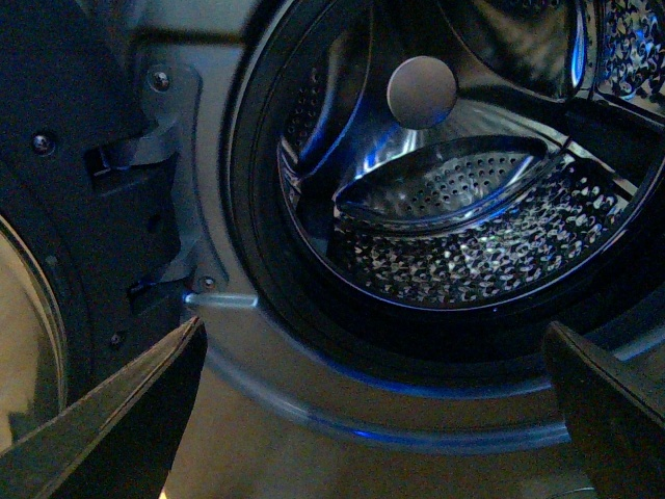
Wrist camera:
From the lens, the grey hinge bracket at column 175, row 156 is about 10.0in away.
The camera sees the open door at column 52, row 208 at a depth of 7.3in.
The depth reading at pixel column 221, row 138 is 9.9in.
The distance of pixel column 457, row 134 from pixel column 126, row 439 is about 27.7in.
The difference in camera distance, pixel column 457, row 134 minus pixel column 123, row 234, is 18.2in.
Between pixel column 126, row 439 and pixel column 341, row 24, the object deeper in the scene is pixel column 341, row 24.
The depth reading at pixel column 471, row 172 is 28.7in.
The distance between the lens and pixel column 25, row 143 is 6.7in.
